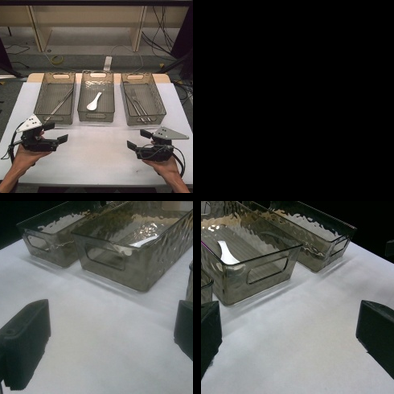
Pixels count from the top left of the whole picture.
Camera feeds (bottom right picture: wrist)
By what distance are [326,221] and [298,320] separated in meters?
0.326

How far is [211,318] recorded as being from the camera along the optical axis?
0.268 ft

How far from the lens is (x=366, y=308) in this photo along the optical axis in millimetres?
80

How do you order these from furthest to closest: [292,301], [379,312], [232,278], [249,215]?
1. [249,215]
2. [292,301]
3. [232,278]
4. [379,312]

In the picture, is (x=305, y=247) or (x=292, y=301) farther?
(x=305, y=247)

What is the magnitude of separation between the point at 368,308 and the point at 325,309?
0.785ft

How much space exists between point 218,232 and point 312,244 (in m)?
0.229

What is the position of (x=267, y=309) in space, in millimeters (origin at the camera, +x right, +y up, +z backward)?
(-49, -19, -276)

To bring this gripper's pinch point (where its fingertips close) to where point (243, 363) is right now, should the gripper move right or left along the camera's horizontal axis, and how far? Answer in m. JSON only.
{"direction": "left", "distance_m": 0.060}

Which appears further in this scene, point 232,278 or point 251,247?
point 251,247

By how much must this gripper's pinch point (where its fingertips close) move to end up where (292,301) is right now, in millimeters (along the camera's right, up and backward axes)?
(-5, 1, -193)

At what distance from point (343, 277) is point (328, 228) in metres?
0.158

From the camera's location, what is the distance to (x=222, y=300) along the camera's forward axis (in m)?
0.251

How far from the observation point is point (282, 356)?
0.225 m

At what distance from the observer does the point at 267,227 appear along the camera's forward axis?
34.8cm

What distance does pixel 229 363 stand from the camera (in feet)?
0.644

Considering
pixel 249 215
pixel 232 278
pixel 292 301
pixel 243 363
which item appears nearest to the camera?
pixel 243 363

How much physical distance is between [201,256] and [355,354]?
0.269 m

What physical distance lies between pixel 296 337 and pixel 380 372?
0.410ft

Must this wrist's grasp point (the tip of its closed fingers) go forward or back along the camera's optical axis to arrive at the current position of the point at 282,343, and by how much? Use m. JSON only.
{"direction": "forward", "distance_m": 0.127}

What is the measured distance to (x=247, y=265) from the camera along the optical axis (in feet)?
0.744

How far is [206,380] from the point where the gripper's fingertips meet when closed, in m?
0.139

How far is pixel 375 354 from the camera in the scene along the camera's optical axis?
0.275 feet

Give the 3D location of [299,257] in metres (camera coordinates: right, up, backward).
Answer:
(0.003, 0.090, -0.399)

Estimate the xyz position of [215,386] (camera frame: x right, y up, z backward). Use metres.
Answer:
(-0.087, -0.095, -0.175)

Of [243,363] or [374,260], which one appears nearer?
[243,363]

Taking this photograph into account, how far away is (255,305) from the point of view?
0.898 ft
